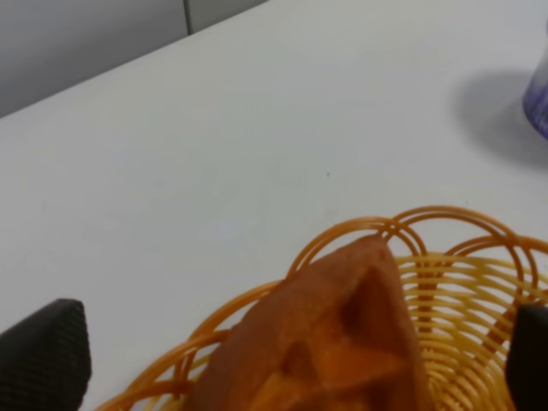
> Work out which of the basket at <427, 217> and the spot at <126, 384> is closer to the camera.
The spot at <126, 384>
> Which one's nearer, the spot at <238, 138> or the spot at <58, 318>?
The spot at <58, 318>
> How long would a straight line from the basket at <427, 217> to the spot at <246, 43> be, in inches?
6.4 inches
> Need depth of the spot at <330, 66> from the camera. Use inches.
12.4 inches
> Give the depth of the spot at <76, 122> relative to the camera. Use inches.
11.0 inches
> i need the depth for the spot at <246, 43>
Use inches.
12.9 inches
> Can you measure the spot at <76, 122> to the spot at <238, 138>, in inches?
3.4 inches
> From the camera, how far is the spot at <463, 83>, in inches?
12.2 inches
